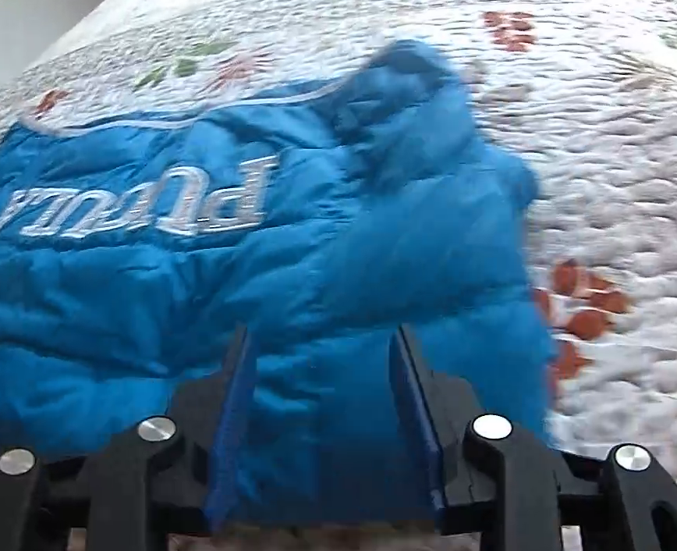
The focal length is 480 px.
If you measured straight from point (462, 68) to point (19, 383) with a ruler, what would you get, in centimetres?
Around 38.4 cm

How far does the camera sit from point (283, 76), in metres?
Around 0.419 m

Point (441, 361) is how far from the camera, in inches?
Around 5.7 in

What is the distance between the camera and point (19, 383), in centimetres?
Around 18.8 cm

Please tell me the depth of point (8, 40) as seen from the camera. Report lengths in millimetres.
Around 1200 mm

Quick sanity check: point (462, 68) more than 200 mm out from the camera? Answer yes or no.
Yes

